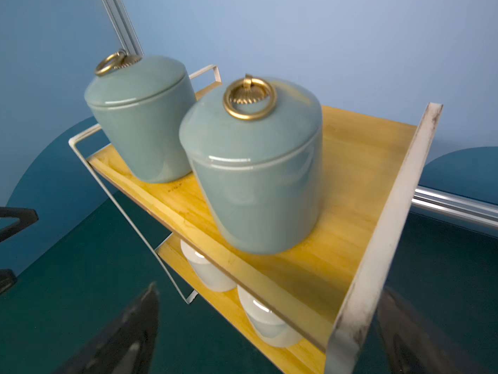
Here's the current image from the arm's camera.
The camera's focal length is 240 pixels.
end effector tip to the white canister at pixel <209, 273> distance (mm): 208
sideways and up-down TCP shift to the domed lid at pixel <132, 78> (mm; use signs: + is left and up): [92, 70]
TCP line-up move for the grey-blue tea canister at pixel <251, 129> (mm; count left and up as positive): [6, 58]
jaw tips to the grey-blue tea canister at pixel <251, 129> forward along the approach axis (mm): 37
approach-axis distance from the fingertips to the domed lid at pixel <132, 78> (mm): 110
